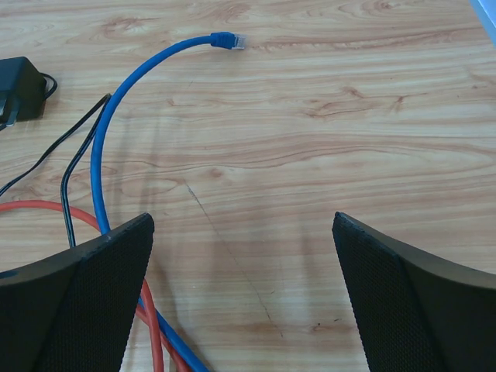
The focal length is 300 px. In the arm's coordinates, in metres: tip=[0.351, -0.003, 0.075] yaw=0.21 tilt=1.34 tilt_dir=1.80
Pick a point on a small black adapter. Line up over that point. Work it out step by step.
Small black adapter: pixel (23, 84)
Spot straight below the gripper: (247, 256)
Gap right in the image ≈ -0.184 m
Gap up in the image ≈ 0.135 m
Image right, in the arm's axes = (cos(yaw), sin(yaw)) = (cos(0.21), sin(0.21)) = (0.978, 0.208)
Image up, in the arm's axes = (-sin(yaw), cos(yaw)) = (-0.208, 0.978)
Move = gap right × image right + gap up × image up = -0.184 × (0.978, 0.208) + 0.135 × (-0.208, 0.978) = (-0.208, 0.094) m
Goal = tip + move = (0.351, -0.003) + (-0.208, 0.094) = (0.143, 0.091) m
Length of the move = √((-0.208)² + 0.094²) = 0.228 m
Lined up already (within 0.02 m)? 0.228 ≥ 0.02, so no
